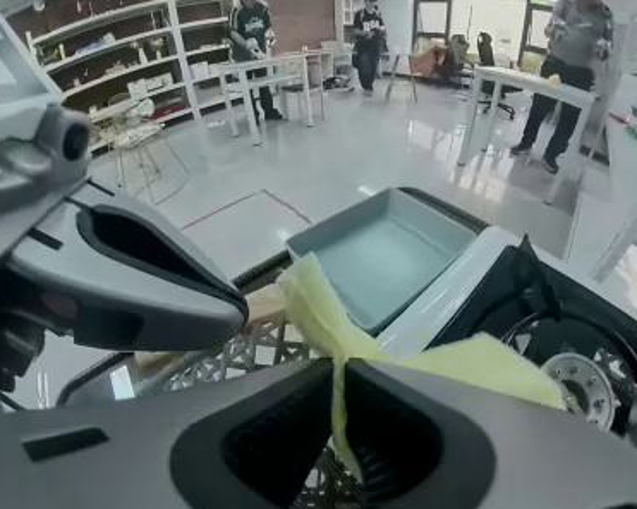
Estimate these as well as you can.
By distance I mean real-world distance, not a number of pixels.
- So how far is the spot at pixel (443, 57) from the spot at pixel (560, 71)?
- ~3.01 m.
- Find out if the spot at pixel (172, 183) is farther than 4 m from the camera
Reply YES or NO.
- NO.
- Which object lies further away from the lens, the spot at pixel (564, 339) or the spot at pixel (443, 57)?
- The spot at pixel (443, 57).
